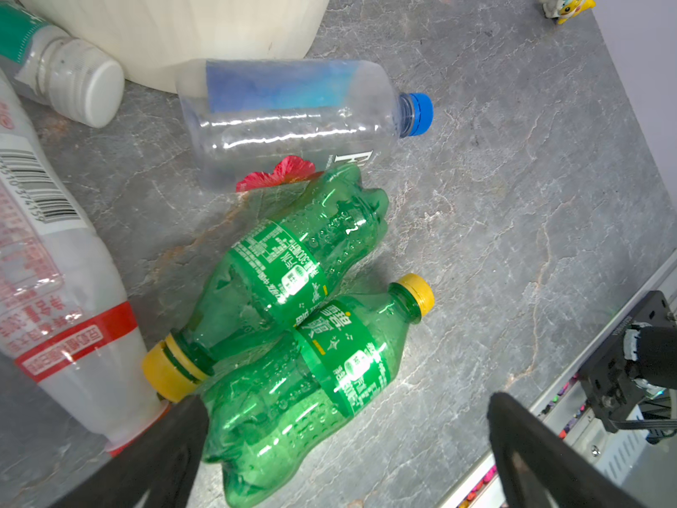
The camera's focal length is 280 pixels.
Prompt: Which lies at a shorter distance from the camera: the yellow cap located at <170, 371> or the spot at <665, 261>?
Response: The yellow cap located at <170, 371>

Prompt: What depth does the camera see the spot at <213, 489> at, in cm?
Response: 17.9cm

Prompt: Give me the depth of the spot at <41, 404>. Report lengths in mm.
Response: 158mm

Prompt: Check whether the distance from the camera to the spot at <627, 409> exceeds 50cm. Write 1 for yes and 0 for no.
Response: 0

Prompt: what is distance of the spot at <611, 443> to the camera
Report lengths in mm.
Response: 306mm

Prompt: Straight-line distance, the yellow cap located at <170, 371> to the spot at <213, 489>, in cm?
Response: 9.0cm

